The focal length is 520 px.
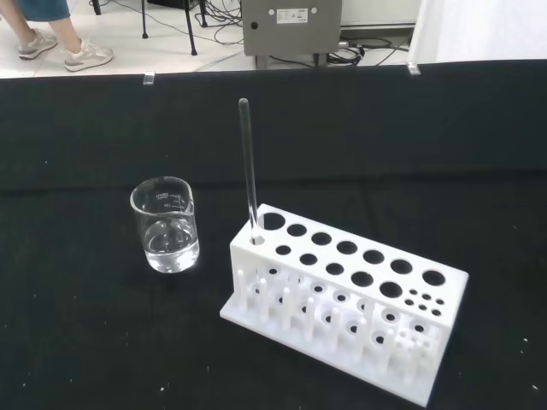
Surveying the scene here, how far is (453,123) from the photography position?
0.860m

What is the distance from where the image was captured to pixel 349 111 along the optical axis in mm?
893

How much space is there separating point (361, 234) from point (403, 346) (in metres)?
0.195

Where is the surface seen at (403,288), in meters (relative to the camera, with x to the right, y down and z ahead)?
(0.121, 0.078, 0.496)

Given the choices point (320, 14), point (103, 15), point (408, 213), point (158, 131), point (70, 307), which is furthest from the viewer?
point (103, 15)

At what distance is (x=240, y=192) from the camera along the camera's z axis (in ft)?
2.417

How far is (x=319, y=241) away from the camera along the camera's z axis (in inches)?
22.13

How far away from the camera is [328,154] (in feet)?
2.631

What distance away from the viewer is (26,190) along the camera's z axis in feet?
2.447

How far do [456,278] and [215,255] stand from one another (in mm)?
287

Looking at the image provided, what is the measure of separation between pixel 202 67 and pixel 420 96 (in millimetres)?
1832

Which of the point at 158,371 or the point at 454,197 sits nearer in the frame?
the point at 158,371

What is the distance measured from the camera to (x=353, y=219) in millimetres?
692

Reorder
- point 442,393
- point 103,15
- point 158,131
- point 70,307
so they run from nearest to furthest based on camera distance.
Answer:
1. point 442,393
2. point 70,307
3. point 158,131
4. point 103,15

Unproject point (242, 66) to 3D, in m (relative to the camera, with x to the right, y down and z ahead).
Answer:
(-0.167, -0.693, 2.590)

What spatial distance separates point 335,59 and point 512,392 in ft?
7.624

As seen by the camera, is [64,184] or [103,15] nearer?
[64,184]

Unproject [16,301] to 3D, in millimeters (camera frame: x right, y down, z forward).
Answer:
(-295, 109, 599)

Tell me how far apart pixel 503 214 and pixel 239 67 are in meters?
2.061

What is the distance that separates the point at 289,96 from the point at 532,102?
1.367 ft

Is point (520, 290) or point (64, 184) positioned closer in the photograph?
point (520, 290)

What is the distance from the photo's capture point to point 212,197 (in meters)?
0.730

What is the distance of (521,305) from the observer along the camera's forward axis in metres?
0.586
